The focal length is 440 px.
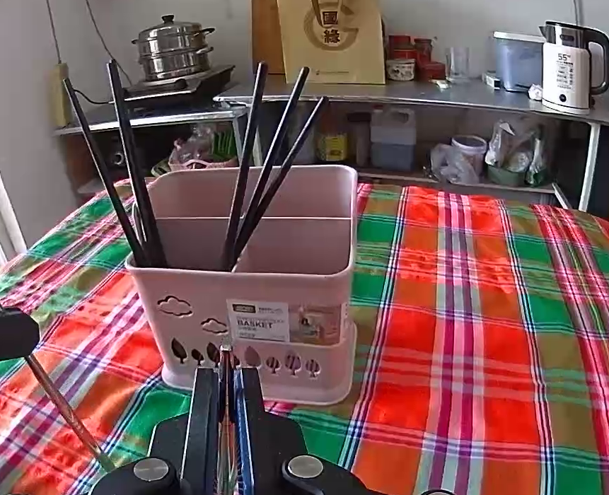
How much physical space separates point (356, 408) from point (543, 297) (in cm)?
23.1

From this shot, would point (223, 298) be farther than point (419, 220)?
No

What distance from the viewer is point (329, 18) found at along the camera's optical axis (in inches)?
46.65

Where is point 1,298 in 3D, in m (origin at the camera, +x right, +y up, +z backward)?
(-0.347, -0.057, -0.413)

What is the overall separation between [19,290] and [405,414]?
43.7 cm

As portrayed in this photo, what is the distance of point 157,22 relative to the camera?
1538mm

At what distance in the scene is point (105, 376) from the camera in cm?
31.7

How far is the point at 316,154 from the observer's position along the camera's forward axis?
1.563m

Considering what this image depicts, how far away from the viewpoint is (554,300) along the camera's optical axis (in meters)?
0.379

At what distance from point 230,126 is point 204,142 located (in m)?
0.106

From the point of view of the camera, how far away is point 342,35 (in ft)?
3.975

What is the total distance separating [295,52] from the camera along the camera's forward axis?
1257 mm

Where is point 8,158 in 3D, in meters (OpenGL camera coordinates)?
(-0.958, 0.314, -1.177)

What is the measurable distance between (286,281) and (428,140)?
4.626 ft

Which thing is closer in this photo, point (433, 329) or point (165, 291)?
point (165, 291)

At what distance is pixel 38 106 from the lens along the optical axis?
1249mm

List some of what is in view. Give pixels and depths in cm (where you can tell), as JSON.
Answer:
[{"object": "pink divided basket", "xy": [260, 308], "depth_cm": 26.5}, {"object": "thin metal chopstick", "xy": [62, 400]}]

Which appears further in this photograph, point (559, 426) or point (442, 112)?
point (442, 112)
